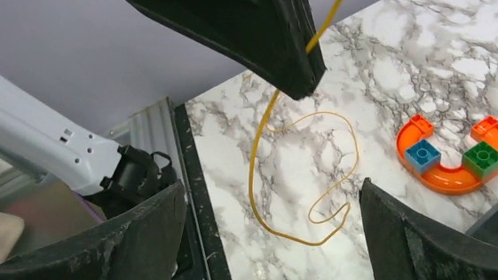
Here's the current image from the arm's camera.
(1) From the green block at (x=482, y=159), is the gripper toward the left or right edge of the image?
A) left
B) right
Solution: A)
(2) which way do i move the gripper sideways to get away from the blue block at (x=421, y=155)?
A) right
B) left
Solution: B)
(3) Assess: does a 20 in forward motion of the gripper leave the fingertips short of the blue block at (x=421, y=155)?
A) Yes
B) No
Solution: B)
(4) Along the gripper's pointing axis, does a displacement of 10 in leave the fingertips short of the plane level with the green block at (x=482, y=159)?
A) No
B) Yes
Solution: A)
